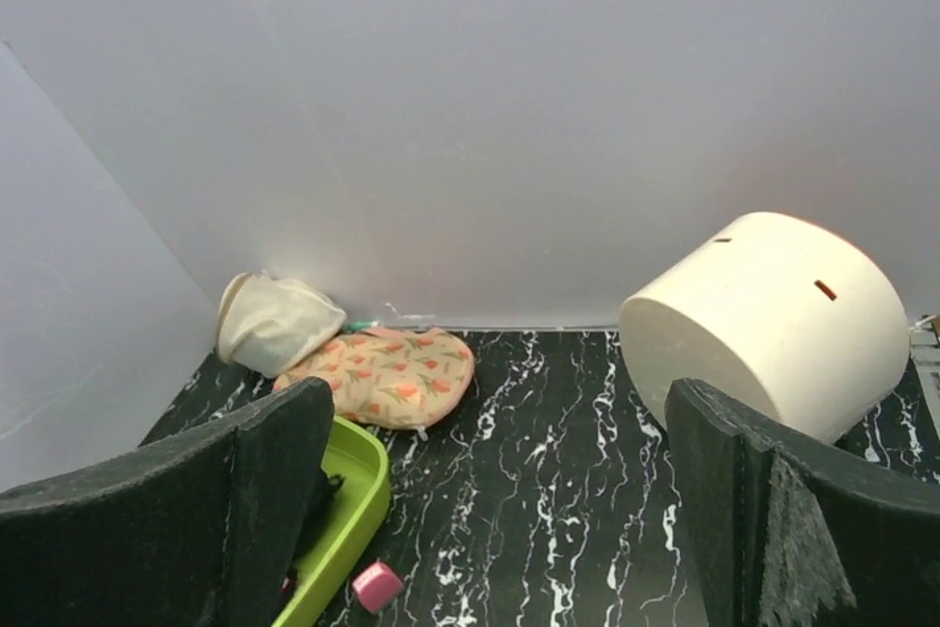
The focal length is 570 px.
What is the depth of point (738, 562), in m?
0.101
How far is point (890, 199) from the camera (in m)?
0.654
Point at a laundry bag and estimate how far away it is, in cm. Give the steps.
Location: (277, 317)
Edge pixels: (220, 306), (322, 343)
Size in the image = √((322 − 220)² + (343 − 306)²) = 109 px
Real size ≈ 15.9 cm
Depth = focal length × real size ÷ size in the image = 570 × 15.9 ÷ 109 = 83.1 cm
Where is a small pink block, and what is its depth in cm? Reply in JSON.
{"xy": [378, 586], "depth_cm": 60.1}
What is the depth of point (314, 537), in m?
0.674
